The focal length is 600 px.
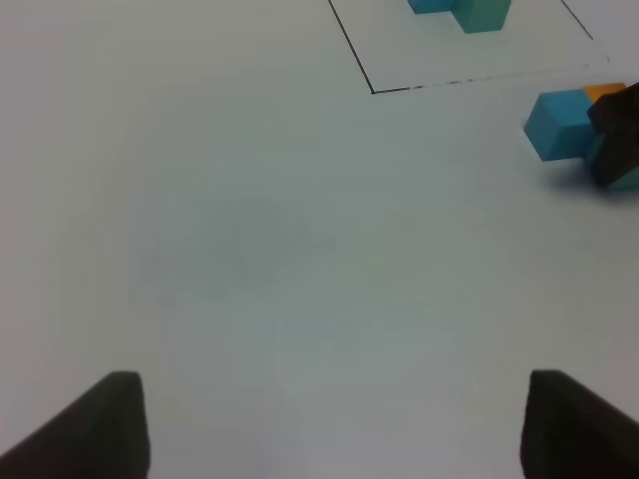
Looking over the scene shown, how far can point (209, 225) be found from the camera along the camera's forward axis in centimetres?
42.5

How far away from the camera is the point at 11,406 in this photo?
334 millimetres

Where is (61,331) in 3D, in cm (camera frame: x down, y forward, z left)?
(5.3, 36.5, 15.7)

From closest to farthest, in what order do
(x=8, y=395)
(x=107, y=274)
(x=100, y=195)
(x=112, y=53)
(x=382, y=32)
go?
(x=8, y=395)
(x=107, y=274)
(x=100, y=195)
(x=112, y=53)
(x=382, y=32)

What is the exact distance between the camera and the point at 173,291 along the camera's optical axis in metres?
0.39

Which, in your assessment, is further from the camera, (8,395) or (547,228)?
(547,228)

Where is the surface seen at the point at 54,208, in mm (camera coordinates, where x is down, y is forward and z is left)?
(-24, 423, 187)

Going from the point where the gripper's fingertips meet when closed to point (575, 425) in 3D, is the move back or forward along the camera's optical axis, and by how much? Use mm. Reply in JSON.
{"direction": "back", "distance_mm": 22}

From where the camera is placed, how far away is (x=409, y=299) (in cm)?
40.0

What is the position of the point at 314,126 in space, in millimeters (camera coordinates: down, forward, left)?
(-96, 497, 9)

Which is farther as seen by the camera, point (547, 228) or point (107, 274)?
point (547, 228)

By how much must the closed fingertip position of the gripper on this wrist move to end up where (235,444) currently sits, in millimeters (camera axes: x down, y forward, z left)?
(80, 209, 52)

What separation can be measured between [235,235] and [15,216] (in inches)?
5.85

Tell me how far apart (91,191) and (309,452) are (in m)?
0.24

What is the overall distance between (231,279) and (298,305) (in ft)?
0.16

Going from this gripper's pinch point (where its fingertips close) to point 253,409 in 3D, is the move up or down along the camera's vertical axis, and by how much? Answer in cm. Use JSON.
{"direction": "down", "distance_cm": 6.4}

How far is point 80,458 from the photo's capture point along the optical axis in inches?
3.93

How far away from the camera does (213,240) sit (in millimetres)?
417

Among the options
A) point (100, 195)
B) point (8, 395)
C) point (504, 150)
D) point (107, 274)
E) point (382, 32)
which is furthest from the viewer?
point (382, 32)

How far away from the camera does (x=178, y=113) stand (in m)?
0.49

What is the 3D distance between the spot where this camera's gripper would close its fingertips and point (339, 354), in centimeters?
25.0

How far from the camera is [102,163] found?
0.45m

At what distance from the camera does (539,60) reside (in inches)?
22.67

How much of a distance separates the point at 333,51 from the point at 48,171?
0.888 feet

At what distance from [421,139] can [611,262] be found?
0.17 meters

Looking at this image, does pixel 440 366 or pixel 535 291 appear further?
pixel 535 291

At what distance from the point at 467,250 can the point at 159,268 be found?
212 millimetres
